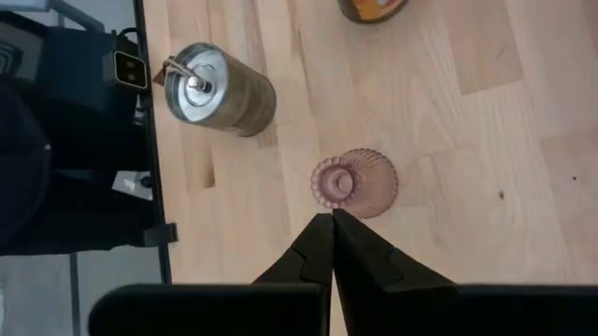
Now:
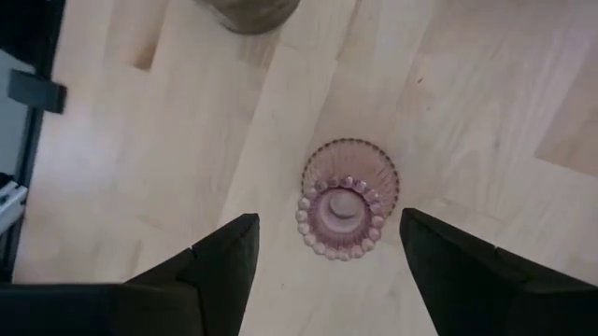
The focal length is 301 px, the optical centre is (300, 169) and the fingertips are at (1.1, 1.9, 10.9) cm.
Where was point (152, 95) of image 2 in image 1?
[222, 198]
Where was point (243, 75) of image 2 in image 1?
[266, 156]
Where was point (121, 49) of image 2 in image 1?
[195, 182]
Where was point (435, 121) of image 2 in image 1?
[388, 113]
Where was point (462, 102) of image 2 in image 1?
[396, 93]
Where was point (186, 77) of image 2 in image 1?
[236, 177]
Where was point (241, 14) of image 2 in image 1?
[248, 122]
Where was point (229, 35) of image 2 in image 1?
[248, 139]
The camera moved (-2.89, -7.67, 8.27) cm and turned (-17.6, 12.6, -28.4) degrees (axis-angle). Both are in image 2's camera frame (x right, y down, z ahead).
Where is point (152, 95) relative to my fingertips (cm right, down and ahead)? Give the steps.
Match in image 1: (222, 198)
Lens distortion: small
With the camera's turn undone = (222, 198) rotated by (17.6, -12.6, 28.4) degrees = (163, 42)
Shift in y = 42 - 95 = -53 px
Pixels from centre = 42 - 169 = -127 px
Depth = (focal length * move down - pixels from centre * move ahead) / shift = (301 * (-7.67) - (-127) * 8.27) / (-53) = (-2308.67 - (-1050.29)) / (-53) = -1258.38 / (-53) = 23.7 cm
Right of the camera = (x - centre x) * depth / focal length = (152 - 300) * 23.7 / 301 = -11.7 cm
Down from the camera = (y - centre y) * depth / focal length = (95 - 169) * 23.7 / 301 = -5.8 cm
Offset = (right, down, depth) - fingertips = (-11.7, -5.8, 23.7) - (1.1, 1.9, 10.9) = (-12.8, -7.7, 12.8) cm
Between the fingers? no
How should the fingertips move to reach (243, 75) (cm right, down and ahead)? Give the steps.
Match in image 1: (266, 156)
Lens distortion: small
With the camera's turn undone = (266, 156) rotated by (17.6, -12.6, 28.4) degrees = (230, 25)
Shift in y = 25 - 75 = -50 px
Pixels from centre = 25 - 169 = -144 px
Depth = (focal length * move down - pixels from centre * move ahead) / shift = (301 * (-7.67) - (-144) * 8.27) / (-50) = (-2308.67 - (-1190.88)) / (-50) = -1117.79 / (-50) = 22.4 cm
Right of the camera = (x - centre x) * depth / focal length = (243 - 300) * 22.4 / 301 = -4.2 cm
Down from the camera = (y - centre y) * depth / focal length = (75 - 169) * 22.4 / 301 = -7.0 cm
Offset = (right, down, depth) - fingertips = (-4.2, -7.0, 22.4) - (1.1, 1.9, 10.9) = (-5.3, -8.9, 11.5) cm
Between the fingers? no
